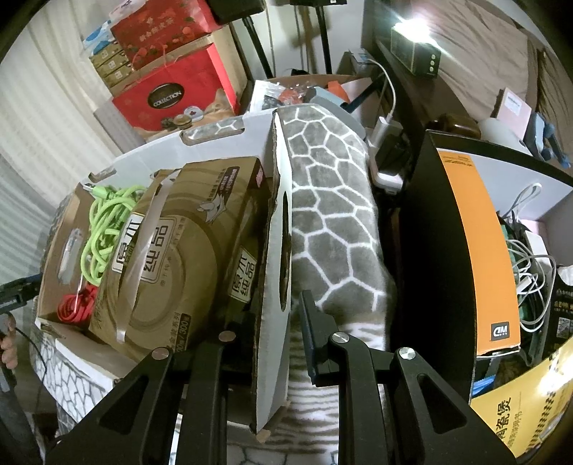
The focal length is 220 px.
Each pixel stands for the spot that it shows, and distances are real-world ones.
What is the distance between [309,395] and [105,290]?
0.136m

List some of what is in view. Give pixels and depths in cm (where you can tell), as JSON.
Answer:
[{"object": "black-and-orange box", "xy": [484, 250]}, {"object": "brown tissue pack", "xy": [186, 243], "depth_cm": 10.1}]

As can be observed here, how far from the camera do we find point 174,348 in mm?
81

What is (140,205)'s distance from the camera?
0.113m

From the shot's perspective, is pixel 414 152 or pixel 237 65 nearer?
pixel 414 152

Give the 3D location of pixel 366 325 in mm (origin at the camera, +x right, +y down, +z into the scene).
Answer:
(52, 54, 121)

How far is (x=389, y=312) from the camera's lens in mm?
130

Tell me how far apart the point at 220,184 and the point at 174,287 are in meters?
0.061

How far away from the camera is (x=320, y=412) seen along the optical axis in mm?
100

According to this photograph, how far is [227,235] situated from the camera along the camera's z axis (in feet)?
0.342

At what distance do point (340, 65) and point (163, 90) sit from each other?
0.753 m

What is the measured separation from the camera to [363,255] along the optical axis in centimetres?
14.4

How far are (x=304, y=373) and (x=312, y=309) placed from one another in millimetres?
53

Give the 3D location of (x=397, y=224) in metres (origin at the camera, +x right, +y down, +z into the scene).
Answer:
(0.128, -0.015, 0.220)

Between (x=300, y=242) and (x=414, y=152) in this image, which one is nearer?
(x=300, y=242)

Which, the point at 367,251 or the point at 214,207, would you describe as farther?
the point at 367,251

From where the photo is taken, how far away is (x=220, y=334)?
0.076 meters

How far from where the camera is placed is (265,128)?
140mm
